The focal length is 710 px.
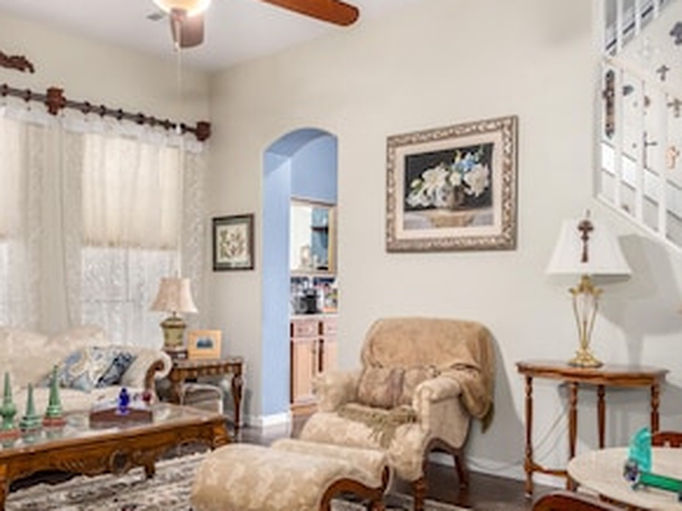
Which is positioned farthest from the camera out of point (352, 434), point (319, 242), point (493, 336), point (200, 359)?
point (319, 242)

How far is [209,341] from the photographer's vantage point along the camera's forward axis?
569 centimetres

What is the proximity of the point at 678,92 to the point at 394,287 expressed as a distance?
83.7 inches

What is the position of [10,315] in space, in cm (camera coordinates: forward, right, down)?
(495, -229, 42)

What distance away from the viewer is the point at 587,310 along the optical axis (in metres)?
3.96

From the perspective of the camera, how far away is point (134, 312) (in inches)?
222

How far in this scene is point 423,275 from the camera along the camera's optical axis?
4773mm

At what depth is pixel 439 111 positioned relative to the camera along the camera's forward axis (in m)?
4.75

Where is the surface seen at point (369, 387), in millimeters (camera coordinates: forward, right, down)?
(4170, 168, 789)

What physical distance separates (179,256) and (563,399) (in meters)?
3.40

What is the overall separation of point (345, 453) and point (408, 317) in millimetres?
1758

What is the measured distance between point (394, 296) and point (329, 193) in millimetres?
2676

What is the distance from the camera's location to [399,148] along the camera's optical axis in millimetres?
4907

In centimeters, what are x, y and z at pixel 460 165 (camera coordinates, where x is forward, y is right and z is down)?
(459, 77, -57)

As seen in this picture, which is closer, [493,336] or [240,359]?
[493,336]

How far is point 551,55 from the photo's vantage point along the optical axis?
13.9 feet

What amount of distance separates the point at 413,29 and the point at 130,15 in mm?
1979

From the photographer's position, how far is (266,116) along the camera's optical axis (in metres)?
5.84

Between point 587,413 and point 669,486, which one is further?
point 587,413

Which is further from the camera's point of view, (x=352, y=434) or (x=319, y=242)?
(x=319, y=242)

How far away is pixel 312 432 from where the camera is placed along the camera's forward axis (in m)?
3.78

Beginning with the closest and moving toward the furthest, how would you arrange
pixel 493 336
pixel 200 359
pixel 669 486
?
1. pixel 669 486
2. pixel 493 336
3. pixel 200 359

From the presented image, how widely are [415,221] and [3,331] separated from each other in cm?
279
